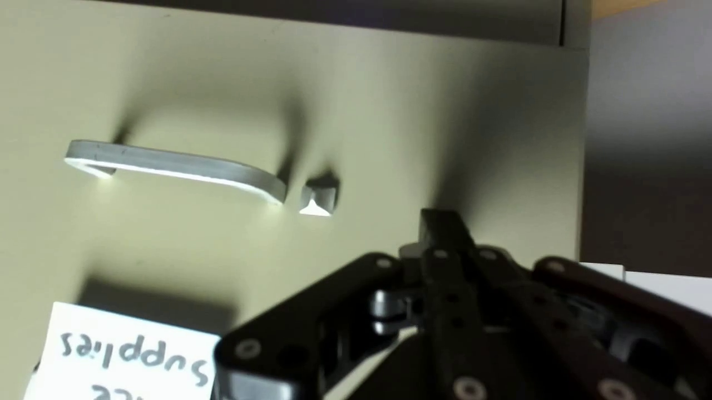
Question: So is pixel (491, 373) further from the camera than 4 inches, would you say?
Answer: no

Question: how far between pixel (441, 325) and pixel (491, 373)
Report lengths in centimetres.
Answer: 1.6 centimetres

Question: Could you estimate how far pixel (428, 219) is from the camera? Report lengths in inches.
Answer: 6.1 inches

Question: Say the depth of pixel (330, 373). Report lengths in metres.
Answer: 0.098 metres

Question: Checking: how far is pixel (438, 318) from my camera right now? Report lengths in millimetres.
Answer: 90 millimetres

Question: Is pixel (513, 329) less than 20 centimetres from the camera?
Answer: yes

